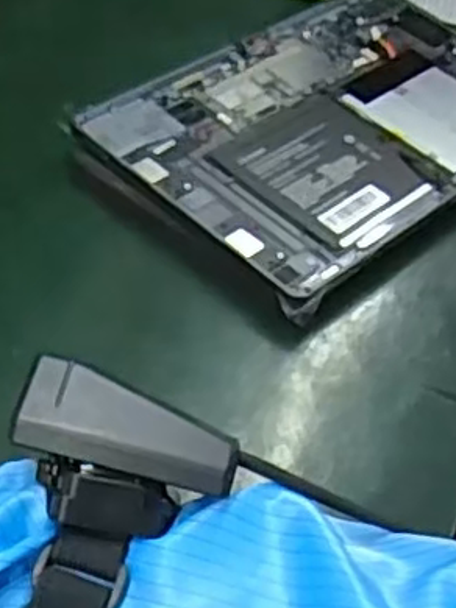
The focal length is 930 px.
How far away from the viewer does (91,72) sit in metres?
0.561

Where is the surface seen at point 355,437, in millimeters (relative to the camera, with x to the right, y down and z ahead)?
(56, 59, 406)

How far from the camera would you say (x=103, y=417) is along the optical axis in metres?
0.280

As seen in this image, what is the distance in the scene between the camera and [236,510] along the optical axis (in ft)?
0.930

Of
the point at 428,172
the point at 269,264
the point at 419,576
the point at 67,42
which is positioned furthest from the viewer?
the point at 67,42

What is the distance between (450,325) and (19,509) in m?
0.252

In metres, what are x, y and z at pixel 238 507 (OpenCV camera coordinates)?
(0.003, 0.063, 0.284)

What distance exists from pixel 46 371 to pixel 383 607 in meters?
0.122

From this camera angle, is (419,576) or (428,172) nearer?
(419,576)

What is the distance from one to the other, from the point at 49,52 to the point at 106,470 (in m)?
0.363

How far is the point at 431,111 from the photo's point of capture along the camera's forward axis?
0.551m

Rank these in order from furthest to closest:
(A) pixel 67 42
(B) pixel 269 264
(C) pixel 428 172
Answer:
1. (A) pixel 67 42
2. (C) pixel 428 172
3. (B) pixel 269 264

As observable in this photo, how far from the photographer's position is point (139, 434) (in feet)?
0.917

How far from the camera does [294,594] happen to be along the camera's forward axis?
26.4cm

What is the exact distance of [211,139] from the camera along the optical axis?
0.511 m

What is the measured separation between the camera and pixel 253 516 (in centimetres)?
28.2

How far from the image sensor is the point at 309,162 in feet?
1.664

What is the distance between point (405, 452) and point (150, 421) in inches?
6.35

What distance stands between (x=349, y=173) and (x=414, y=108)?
3.02 inches

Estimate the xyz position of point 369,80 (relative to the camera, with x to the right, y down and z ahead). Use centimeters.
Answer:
(8.2, -12.9, 56.6)

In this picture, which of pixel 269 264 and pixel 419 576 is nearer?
pixel 419 576

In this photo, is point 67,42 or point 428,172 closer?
point 428,172
